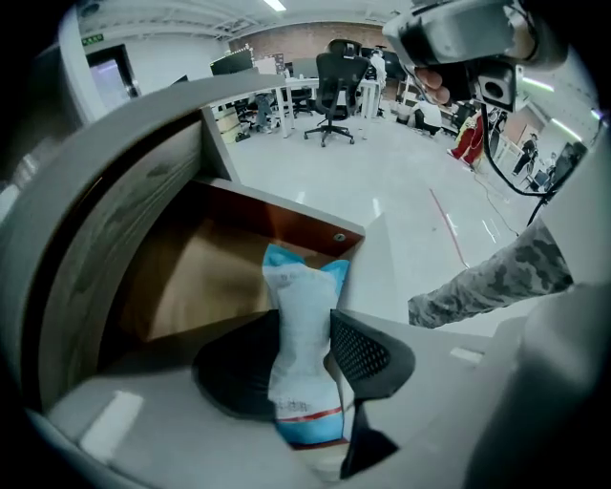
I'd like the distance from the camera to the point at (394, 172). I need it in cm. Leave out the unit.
122.9
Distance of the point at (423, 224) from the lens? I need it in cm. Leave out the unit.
87.7
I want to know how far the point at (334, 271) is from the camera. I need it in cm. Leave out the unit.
11.6
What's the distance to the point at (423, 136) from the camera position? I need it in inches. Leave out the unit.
78.8
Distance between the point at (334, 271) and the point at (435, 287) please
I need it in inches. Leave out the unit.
37.0
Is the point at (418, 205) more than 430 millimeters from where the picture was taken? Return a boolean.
true
